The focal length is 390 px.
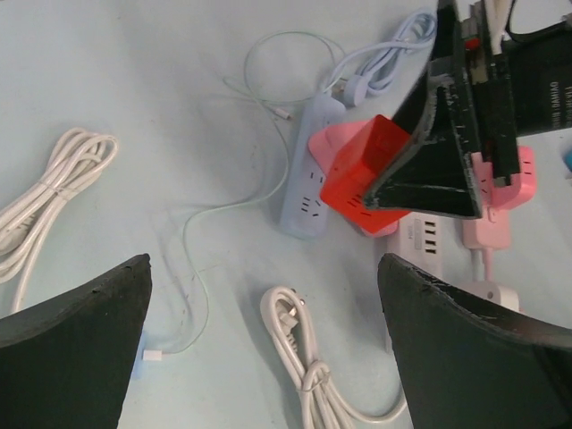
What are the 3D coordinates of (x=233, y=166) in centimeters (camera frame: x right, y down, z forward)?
(-6.0, -5.5, 44.0)

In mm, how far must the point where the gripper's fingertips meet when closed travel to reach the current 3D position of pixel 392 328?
52

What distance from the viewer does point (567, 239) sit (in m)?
0.51

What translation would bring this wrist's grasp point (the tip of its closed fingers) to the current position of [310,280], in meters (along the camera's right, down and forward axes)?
(0.035, 0.051, 0.268)

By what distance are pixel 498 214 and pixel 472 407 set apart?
0.44 m

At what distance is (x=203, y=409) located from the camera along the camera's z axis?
13.96 inches

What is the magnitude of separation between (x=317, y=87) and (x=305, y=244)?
212 mm

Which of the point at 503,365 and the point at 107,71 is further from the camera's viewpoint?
the point at 107,71

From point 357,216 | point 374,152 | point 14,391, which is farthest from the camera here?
point 357,216

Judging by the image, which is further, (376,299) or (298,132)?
(298,132)

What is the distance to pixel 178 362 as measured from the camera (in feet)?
1.19

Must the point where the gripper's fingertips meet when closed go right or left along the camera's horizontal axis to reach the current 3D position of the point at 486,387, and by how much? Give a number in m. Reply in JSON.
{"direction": "right", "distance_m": 0.048}

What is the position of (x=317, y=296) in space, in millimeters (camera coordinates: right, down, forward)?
(33, 87, 413)

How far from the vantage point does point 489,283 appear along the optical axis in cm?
30.5

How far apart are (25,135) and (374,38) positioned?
0.46m

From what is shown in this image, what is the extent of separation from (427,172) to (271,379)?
25.2cm

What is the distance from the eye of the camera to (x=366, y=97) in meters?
0.51

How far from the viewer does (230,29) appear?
0.50m

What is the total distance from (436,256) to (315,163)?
0.17 meters

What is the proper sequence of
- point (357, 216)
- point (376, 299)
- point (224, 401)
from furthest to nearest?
point (376, 299), point (224, 401), point (357, 216)

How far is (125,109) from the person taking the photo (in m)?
0.43

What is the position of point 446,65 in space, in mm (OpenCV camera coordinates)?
(80, -74, 194)

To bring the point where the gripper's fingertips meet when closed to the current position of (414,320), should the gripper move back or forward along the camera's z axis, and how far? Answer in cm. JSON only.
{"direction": "back", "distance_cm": 3.5}

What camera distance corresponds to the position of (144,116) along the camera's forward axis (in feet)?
1.43

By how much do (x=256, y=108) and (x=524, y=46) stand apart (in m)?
0.31

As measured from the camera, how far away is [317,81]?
1.653 feet

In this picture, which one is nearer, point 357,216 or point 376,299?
point 357,216
